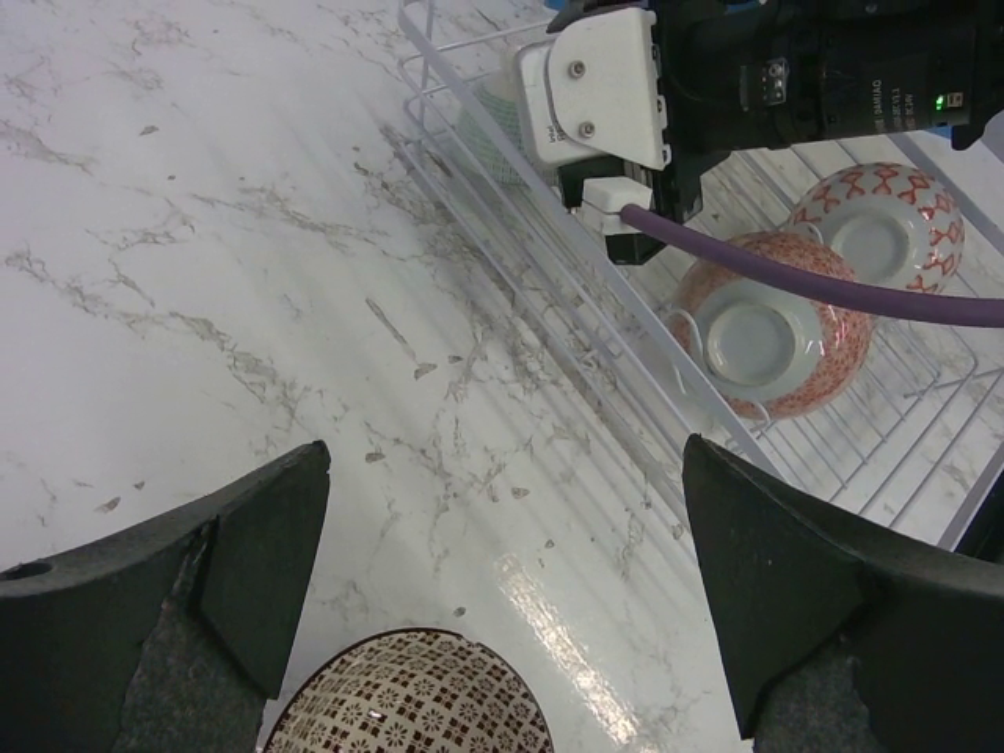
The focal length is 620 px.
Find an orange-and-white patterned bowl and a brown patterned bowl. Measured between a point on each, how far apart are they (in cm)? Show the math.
Orange-and-white patterned bowl: pixel (883, 215), depth ≈ 40.0 cm
Brown patterned bowl: pixel (410, 691), depth ≈ 28.0 cm
Offset across the image ≈ 38.4 cm
Depth offset = 40.0 - 28.0 = 12.0 cm
Distance = sqrt(offset across the image^2 + depth offset^2) = sqrt(38.4^2 + 12.0^2) = 40.2 cm
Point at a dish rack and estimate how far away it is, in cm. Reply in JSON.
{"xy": [901, 451], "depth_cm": 47.0}
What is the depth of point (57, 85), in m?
0.37
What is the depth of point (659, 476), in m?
0.39
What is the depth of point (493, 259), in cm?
41.6
